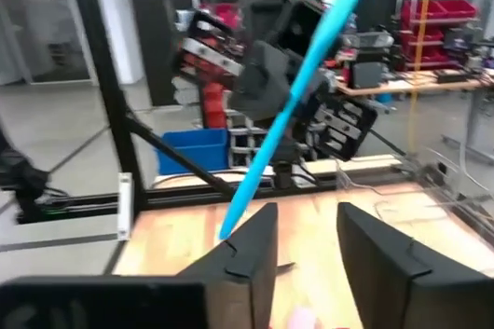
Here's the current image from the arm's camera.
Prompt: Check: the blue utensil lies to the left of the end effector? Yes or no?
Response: No.

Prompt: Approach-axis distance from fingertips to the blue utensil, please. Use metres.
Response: 0.111

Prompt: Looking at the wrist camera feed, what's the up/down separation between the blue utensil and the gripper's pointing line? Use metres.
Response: up by 0.073

